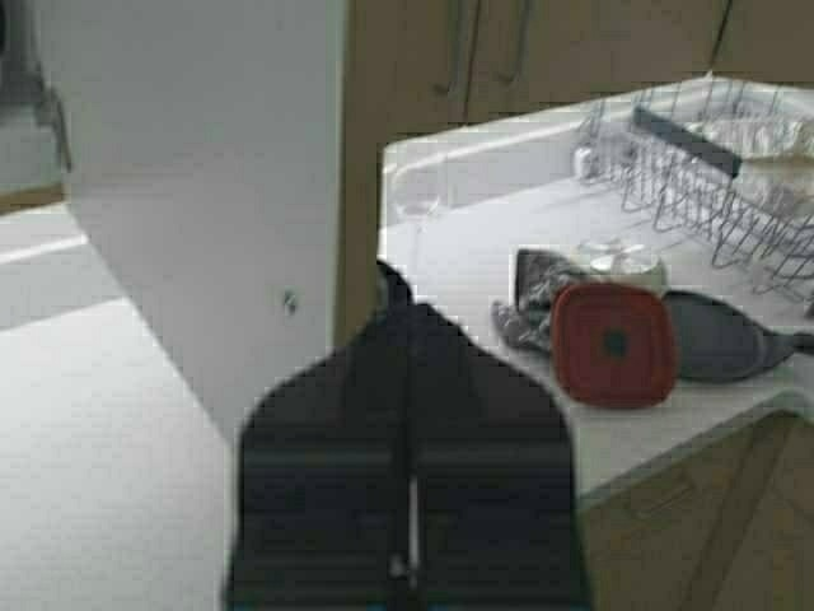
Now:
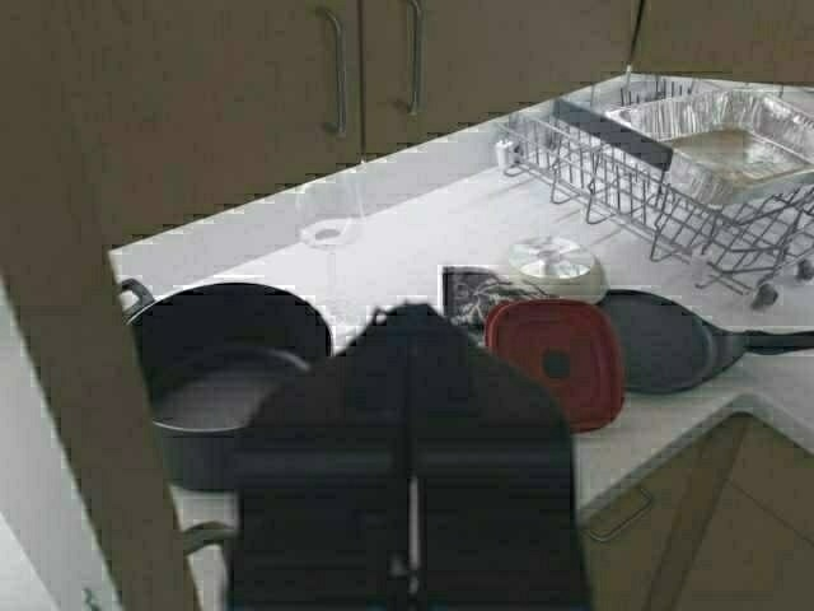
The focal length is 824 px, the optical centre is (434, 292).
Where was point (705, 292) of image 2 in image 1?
[761, 299]
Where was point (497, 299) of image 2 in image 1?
[565, 280]
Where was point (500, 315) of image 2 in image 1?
[565, 295]
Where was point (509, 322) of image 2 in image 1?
[573, 303]
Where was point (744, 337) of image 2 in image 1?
[794, 338]
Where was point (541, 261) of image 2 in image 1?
[608, 257]
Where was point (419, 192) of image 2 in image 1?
[498, 189]
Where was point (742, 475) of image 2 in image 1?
[783, 476]
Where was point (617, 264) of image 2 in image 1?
[679, 268]
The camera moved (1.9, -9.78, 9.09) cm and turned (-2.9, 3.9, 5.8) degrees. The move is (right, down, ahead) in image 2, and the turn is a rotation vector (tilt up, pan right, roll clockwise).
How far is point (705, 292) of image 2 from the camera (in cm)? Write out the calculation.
In image 1: (761, 299)
Lens distortion: small
Without the rotation = (761, 299) rotated by (2.9, -3.9, -5.8) degrees = (695, 228)
Parallax in y = 228 - 292 = -64 px
Pixels from centre = 228 - 292 = -64 px
Depth = (focal length × move down - pixels from centre × move ahead) / parallax = (824 × (-9.78) - (-64) × 9.09) / (-64) = (-8058.72 - (-581.76)) / (-64) = -7476.96 / (-64) = 116.8 cm
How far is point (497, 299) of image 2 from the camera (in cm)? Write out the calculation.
In image 1: (565, 280)
Lens distortion: small
Without the rotation = (565, 280) rotated by (2.9, -3.9, -5.8) degrees = (504, 228)
Parallax in y = 228 - 299 = -71 px
Pixels from centre = 228 - 292 = -64 px
Depth = (focal length × move down - pixels from centre × move ahead) / parallax = (824 × (-9.78) - (-64) × 9.09) / (-71) = (-8058.72 - (-581.76)) / (-71) = -7476.96 / (-71) = 105.3 cm
